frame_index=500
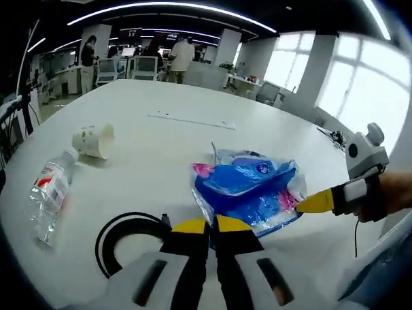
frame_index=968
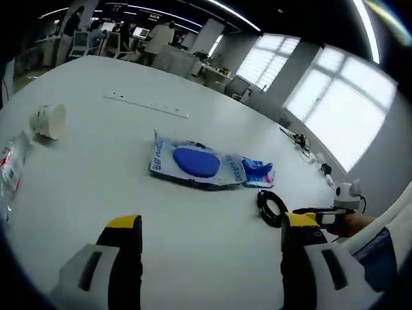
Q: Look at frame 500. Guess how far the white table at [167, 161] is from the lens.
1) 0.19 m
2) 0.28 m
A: 2)
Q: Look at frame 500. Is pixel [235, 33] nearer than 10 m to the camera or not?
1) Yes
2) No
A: 1)
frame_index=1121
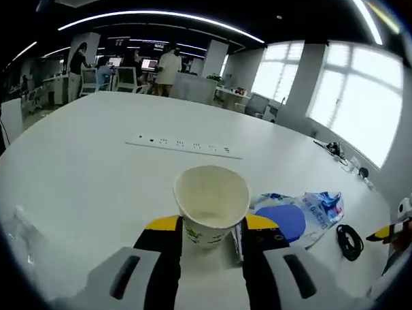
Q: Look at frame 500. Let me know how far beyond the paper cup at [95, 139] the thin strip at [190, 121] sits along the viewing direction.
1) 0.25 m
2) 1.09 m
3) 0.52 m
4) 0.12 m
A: 1)
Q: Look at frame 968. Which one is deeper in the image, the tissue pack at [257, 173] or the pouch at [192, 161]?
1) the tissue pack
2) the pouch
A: 1)
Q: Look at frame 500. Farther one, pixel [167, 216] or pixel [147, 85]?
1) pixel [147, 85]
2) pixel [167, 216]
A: 1)
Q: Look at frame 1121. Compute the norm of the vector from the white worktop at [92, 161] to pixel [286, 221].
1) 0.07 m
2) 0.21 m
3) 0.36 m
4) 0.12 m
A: 3)
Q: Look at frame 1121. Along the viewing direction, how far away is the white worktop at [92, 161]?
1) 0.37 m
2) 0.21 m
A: 2)
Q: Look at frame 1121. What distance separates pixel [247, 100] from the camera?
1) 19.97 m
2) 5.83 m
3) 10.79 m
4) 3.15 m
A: 4)
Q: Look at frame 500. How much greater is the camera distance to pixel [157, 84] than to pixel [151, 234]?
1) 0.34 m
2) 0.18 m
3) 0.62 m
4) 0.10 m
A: 3)
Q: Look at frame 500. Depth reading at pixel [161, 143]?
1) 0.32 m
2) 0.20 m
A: 1)
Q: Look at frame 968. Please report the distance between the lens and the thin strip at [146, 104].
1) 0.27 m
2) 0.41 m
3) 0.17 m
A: 2)
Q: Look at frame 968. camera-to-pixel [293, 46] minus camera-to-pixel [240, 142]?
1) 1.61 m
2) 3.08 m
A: 1)
